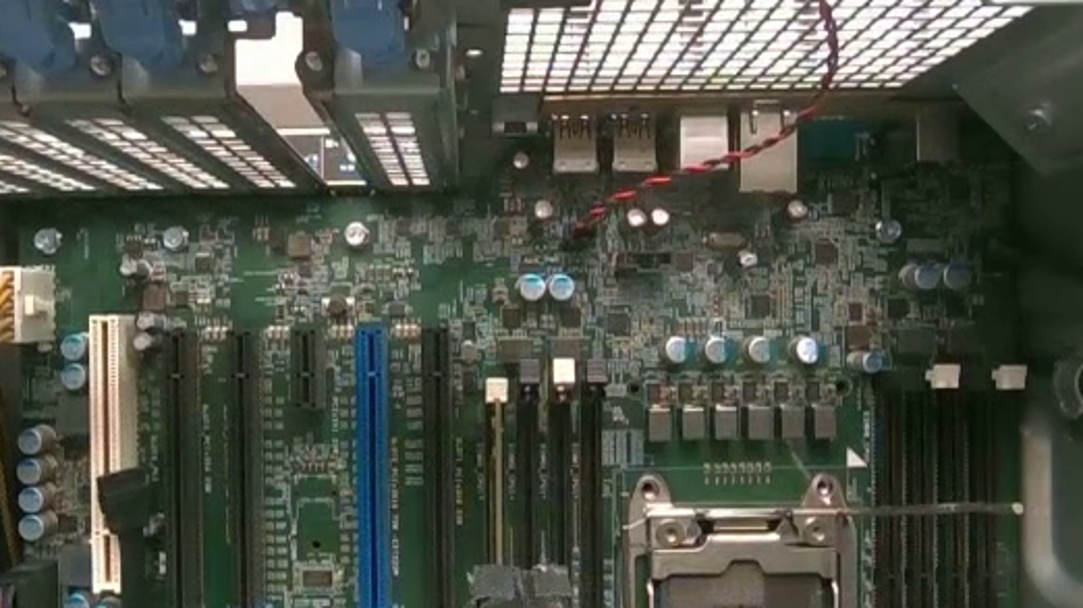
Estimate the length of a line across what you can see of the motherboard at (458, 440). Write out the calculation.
True span ≈ 31.8 cm
Edges: (21, 444), (1009, 436)
Span in pixels = sqrt((1009 - 21)^2 + (444 - 436)^2) = 988 px
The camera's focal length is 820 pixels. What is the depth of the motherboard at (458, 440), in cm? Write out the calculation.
Depth = focal length * true span / span in pixels = 820 * 31.8 / 988 = 26.4 cm
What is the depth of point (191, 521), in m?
0.261
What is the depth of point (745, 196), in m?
0.241
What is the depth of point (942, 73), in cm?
21.3
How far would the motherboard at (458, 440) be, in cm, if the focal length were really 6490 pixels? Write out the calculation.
Depth = focal length * true span / span in pixels = 6490 * 31.8 / 988 = 208.9 cm
